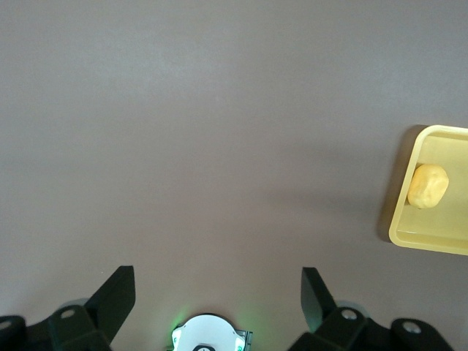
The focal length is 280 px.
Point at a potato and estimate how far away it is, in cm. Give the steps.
Location: (428, 184)
Opposite edges: (420, 208), (435, 165)
Size in pixels = sqrt((435 - 420)^2 + (208 - 165)^2) = 46 px
Actual size: about 8.8 cm
Depth = focal length * actual size / size in pixels = 280 * 8.8 / 46 = 53.6 cm
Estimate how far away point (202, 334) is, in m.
0.68
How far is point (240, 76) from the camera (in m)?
0.56
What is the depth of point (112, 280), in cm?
13.3
